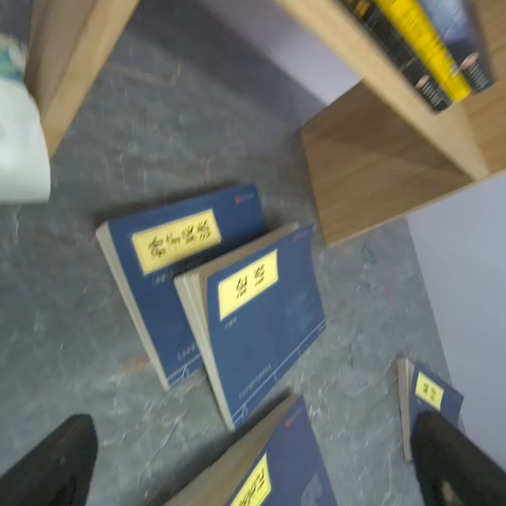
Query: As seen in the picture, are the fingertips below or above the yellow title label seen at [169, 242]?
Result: below
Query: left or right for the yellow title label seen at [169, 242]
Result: left
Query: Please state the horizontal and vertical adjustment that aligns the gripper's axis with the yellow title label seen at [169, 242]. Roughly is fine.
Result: 6 cm left, 4 cm down
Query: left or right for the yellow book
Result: right
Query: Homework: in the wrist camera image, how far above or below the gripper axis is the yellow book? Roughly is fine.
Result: 11 cm up
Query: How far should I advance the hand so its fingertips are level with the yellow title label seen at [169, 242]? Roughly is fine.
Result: approximately 20 cm
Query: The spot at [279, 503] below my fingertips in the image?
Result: yes
